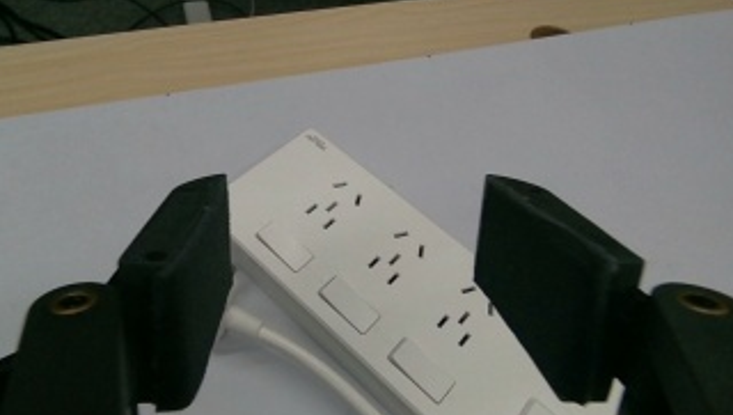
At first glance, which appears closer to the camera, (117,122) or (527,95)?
(117,122)

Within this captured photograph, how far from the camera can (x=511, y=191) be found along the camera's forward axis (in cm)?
10.1

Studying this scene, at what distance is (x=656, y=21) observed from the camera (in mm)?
473

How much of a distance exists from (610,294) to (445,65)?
0.333 meters

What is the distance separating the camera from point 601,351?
0.080 metres

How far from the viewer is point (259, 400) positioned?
23.0 cm

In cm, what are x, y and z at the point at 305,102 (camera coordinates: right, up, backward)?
(-4.3, 7.3, -34.3)

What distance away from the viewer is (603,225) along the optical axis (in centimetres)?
32.6

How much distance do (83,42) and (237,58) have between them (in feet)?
0.391

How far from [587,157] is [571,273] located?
0.303 metres

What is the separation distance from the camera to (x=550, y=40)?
0.428 meters

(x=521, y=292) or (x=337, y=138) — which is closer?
(x=521, y=292)

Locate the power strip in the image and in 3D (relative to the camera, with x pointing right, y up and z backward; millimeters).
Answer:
(385, 287), at (9, -40, -247)

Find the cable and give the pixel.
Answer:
(317, 370)

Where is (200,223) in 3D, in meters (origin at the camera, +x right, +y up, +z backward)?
(-0.029, -0.003, -0.084)

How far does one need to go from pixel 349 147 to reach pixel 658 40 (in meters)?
0.314

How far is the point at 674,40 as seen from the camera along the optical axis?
18.12 inches

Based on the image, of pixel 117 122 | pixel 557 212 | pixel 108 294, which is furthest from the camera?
pixel 117 122

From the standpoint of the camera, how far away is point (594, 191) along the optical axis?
1.122 ft
